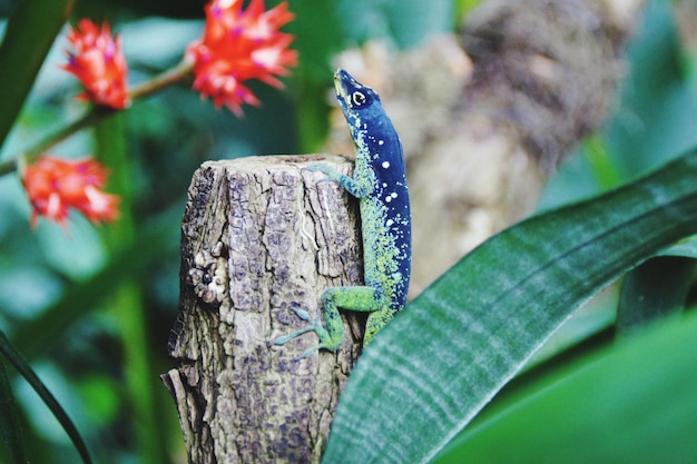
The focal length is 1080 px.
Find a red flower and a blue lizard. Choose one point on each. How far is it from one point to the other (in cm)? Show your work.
Red flower: pixel (68, 189), depth ≈ 32.5 cm
Blue lizard: pixel (374, 220), depth ≈ 30.0 cm
Difference in the image plane ≈ 9.2 cm
Depth difference = 32.5 − 30.0 = 2.5 cm
Distance = √(difference in the image plane² + depth difference²) = √(9.2² + 2.5²) = 9.5 cm
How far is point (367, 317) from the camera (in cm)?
29.7
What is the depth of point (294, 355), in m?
0.271
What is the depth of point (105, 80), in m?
0.316
